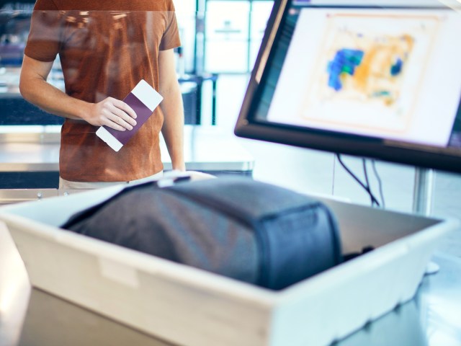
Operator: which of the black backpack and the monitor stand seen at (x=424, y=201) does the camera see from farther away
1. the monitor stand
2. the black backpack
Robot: 1
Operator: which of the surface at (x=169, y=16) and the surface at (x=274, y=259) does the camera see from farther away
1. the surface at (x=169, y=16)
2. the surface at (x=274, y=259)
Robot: 1
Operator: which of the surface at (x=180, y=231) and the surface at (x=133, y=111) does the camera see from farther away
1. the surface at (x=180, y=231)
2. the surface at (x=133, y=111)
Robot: 2
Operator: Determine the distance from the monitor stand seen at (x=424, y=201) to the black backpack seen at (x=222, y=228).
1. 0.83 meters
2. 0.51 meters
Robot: 2
